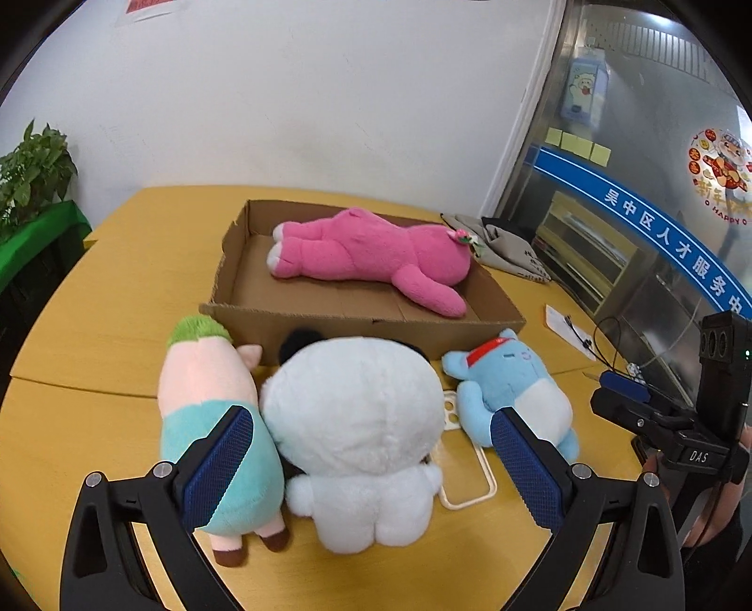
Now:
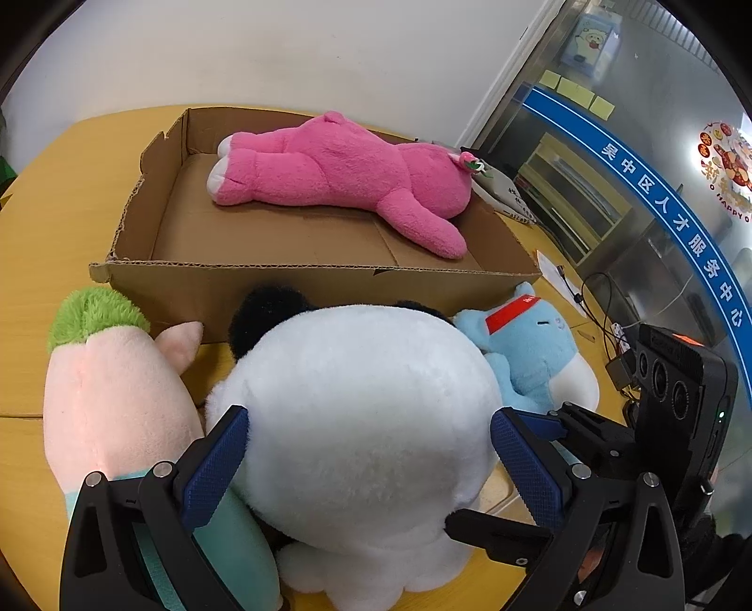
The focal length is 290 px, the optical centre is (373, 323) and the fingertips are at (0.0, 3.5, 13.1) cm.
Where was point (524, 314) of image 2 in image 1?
[494, 350]
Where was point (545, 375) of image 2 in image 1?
[510, 395]
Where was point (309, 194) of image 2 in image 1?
[340, 271]
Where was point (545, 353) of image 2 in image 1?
[509, 378]
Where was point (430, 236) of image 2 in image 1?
[433, 300]
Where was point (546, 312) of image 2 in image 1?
[514, 347]
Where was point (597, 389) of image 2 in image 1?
[567, 409]
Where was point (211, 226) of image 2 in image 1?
[270, 290]
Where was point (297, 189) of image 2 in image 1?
[331, 268]
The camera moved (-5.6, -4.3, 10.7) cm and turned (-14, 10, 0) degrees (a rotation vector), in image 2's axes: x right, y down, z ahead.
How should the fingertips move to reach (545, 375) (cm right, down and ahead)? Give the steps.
Match in image 1: (510, 395)
Lens distortion: too large to triangulate
Depth by eye ≈ 23.2 cm
Right of the camera ≈ 16.0 cm
Down from the camera ≈ 4.9 cm
Offset = (right, down, depth) − fingertips = (16.0, 4.9, 23.2) − (0.0, 3.5, 13.1) = (16.0, 1.4, 10.1) cm
Between the fingers? no
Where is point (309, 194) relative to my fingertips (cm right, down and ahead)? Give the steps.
Match in image 1: (340, 271)
Lens distortion: too large to triangulate
Depth by eye ≈ 30.1 cm
Right of the camera ≈ -7.3 cm
Down from the camera ≈ -14.7 cm
Offset = (right, down, depth) − fingertips = (-7.3, -14.7, 30.1) − (0.0, 3.5, 13.1) = (-7.3, -18.2, 17.0) cm
Between the fingers? no
